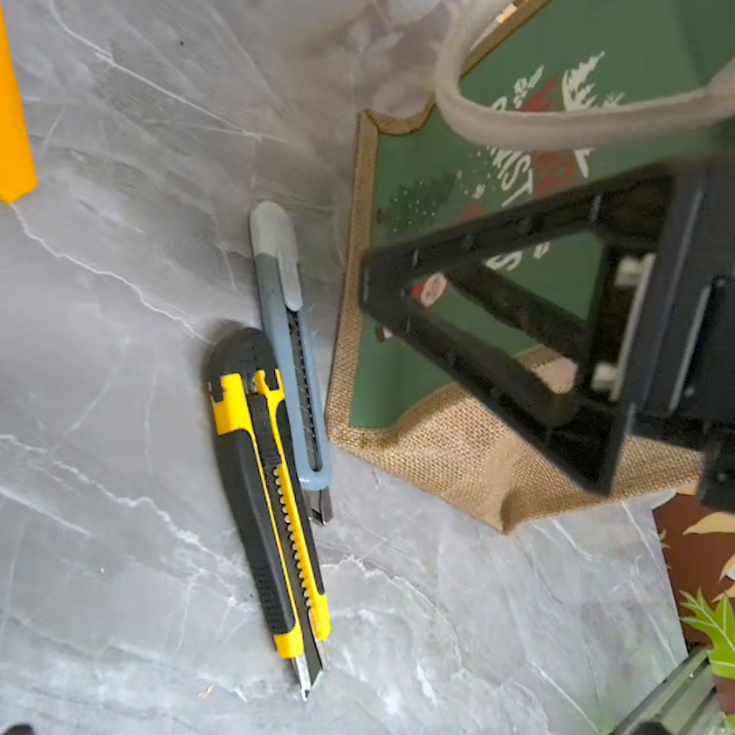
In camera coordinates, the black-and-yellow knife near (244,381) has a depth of 27.1 centimetres.
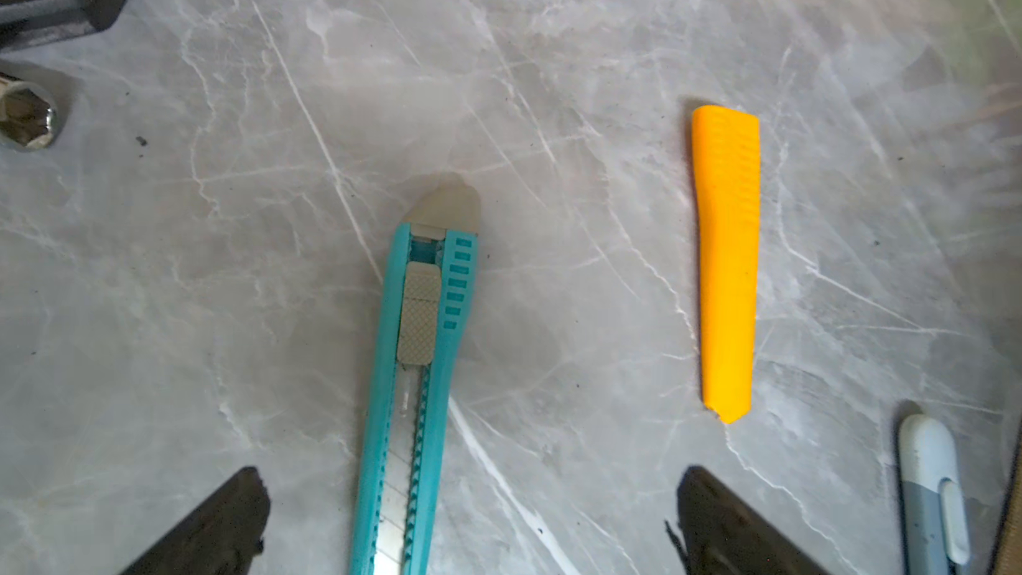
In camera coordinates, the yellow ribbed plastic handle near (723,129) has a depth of 20.5 centimetres.
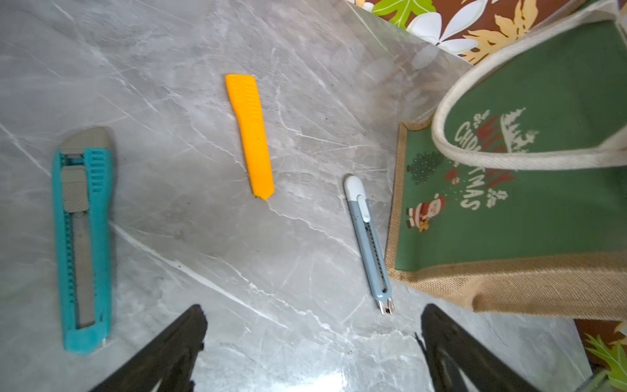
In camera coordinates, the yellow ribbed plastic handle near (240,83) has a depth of 25.3 centimetres.
